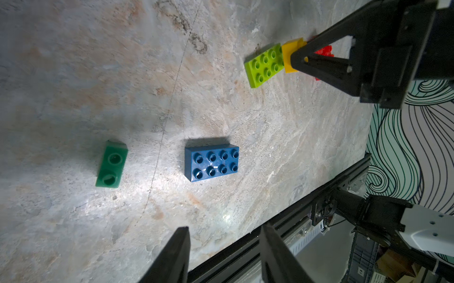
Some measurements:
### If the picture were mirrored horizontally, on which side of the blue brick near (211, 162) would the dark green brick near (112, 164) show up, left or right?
right

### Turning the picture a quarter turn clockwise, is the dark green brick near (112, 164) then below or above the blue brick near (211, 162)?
above

